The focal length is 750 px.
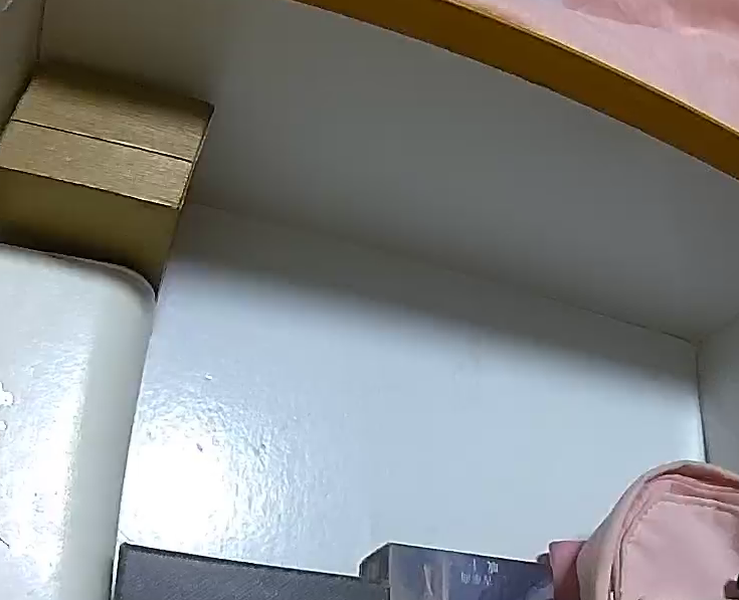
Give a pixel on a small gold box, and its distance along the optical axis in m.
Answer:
(98, 158), 0.204 m

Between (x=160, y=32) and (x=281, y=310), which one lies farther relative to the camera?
(x=281, y=310)

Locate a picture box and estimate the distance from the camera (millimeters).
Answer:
(466, 581), 207 millimeters

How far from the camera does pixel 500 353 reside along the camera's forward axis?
28.4 cm

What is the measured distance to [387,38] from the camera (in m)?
0.21

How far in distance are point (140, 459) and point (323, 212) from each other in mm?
109

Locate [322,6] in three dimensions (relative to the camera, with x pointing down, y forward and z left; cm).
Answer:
(-8.3, 20.2, 1.6)

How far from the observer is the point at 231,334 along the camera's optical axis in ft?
0.83

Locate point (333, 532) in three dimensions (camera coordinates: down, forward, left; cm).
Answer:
(7.1, 22.7, 1.3)

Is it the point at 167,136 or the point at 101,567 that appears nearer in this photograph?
the point at 101,567

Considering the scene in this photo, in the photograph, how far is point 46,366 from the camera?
0.650 feet

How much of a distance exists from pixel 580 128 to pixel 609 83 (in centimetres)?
2.0

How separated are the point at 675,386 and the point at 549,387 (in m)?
0.07

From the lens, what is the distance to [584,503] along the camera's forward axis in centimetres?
26.1

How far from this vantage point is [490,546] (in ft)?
0.79

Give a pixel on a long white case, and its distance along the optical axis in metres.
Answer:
(17, 509), 0.175 metres

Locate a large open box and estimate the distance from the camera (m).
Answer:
[431, 38], 0.209 m

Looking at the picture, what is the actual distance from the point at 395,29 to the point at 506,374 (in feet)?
0.45

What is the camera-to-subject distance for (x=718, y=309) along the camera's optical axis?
0.989 feet

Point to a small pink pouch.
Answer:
(692, 551)

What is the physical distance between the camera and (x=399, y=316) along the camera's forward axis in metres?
0.28

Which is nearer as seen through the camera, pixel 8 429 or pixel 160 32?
pixel 8 429
